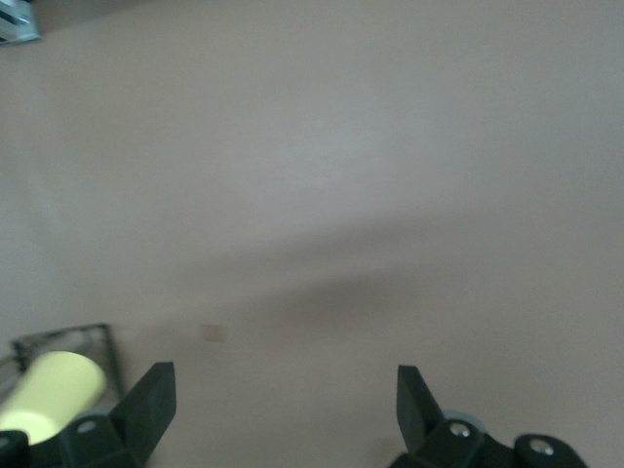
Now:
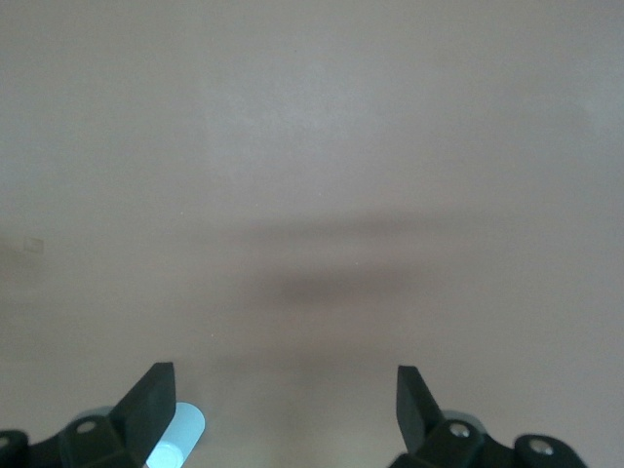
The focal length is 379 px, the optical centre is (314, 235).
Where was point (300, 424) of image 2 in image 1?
out of view
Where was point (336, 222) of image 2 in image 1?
[559, 246]
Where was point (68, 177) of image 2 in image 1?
[242, 250]
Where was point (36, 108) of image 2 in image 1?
[201, 180]
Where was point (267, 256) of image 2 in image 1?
[481, 300]
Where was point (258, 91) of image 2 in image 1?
[448, 113]
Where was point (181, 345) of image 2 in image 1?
[390, 422]
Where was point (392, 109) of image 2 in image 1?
[609, 103]
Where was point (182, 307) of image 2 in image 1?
[387, 377]
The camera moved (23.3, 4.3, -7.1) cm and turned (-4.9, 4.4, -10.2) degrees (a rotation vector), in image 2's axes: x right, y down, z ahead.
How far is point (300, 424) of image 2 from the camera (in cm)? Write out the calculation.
Match in image 1: out of view, so can't triangulate
Estimated depth ≈ 62.9 cm
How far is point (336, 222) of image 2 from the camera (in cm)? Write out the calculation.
Match in image 1: (559, 246)
Lens distortion: small
Corrected for the turn = (559, 246) rotated by (4.9, -4.4, 10.2) degrees = (516, 253)
Parallax in x = 516 - 336 = 180 px
Pixels from centre = 516 - 314 = 202 px
Depth = (focal length · move right - pixels from centre · move ahead) / parallax = (379 · 23.3 - 202 · (-7.1)) / 180 = (8830.7 - (-1434.2)) / 180 = 10264.9 / 180 = 57.0 cm
